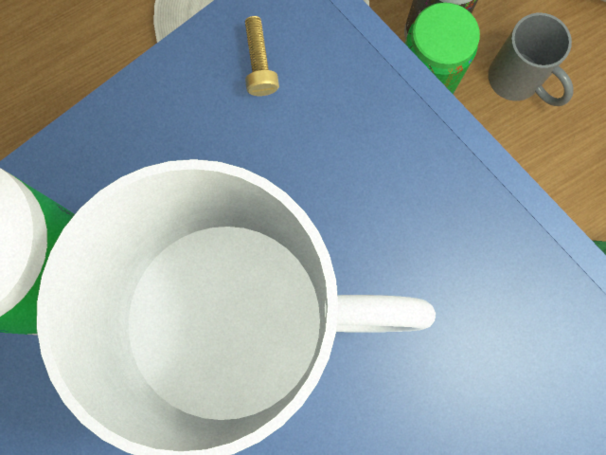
What distance separates the mug at (537, 47) from the camera?

about 76.4 centimetres

Please compute the straight-line distance between the bolt at (258, 61) and pixel (298, 104).

about 2.7 centimetres

Checking: how far is pixel (238, 372) from the mug at (537, 47)?

about 64.6 centimetres

Tell me the distance between the camera and the bolt at (258, 61).

about 29.2 centimetres

what depth is pixel (298, 104) at

about 29.9 centimetres

What's the z-distance of pixel (131, 300) from the camera?

about 27.6 centimetres

Give the 3D distance separating pixel (335, 154) and pixel (445, 424).

about 12.9 centimetres

